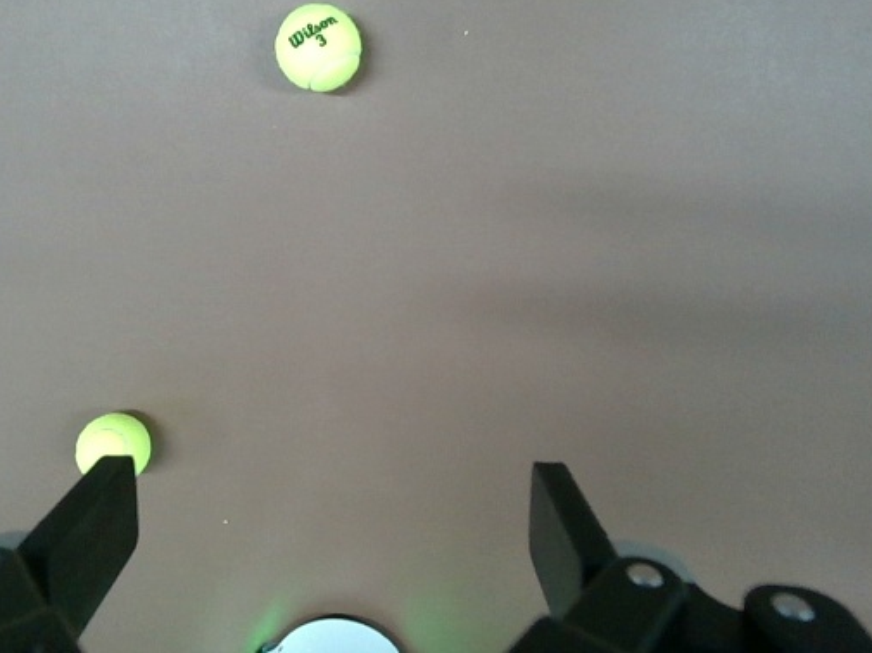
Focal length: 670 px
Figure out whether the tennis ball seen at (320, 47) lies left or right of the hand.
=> left
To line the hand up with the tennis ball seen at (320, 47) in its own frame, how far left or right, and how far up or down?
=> left by 3.4 centimetres / up by 18.3 centimetres
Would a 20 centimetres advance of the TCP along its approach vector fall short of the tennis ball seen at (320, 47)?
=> yes
